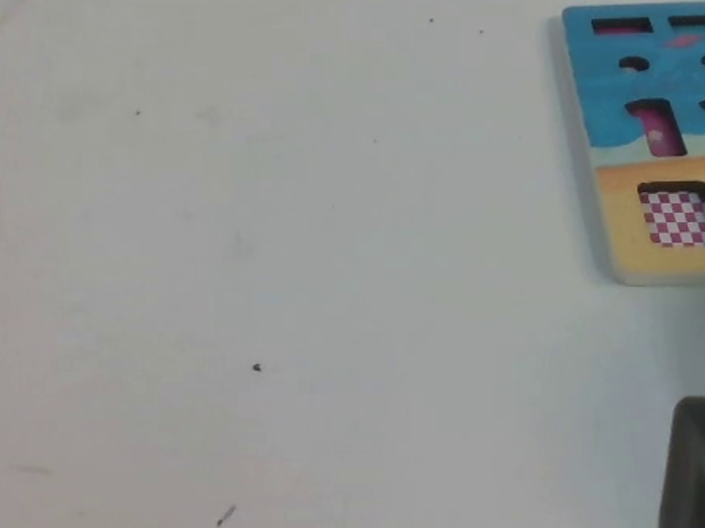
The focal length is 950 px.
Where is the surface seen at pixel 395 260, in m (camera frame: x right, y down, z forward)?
(0.014, -0.001, 0.313)

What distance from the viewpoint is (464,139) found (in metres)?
0.36

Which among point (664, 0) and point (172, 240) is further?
point (664, 0)

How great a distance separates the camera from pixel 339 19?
1.404 feet

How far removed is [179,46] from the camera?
0.41 m

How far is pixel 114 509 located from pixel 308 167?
149 millimetres

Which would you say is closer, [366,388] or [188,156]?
[366,388]

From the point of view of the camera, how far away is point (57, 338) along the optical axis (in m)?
0.29

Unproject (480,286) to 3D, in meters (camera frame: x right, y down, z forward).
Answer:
(0.041, 0.007, 0.304)

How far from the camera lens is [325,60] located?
404mm

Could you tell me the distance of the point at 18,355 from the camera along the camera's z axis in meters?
0.29

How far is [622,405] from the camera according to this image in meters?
0.27

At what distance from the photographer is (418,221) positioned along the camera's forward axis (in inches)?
12.88

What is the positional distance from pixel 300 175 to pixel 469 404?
11.7 centimetres

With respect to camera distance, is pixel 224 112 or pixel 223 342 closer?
pixel 223 342

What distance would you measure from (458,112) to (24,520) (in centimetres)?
21.7

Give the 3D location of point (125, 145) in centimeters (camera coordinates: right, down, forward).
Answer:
(-8.5, -4.5, 36.3)

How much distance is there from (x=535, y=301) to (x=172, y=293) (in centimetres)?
11.4

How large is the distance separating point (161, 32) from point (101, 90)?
0.05 m

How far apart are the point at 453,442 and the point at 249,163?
0.14 m

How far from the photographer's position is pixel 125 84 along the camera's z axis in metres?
0.39
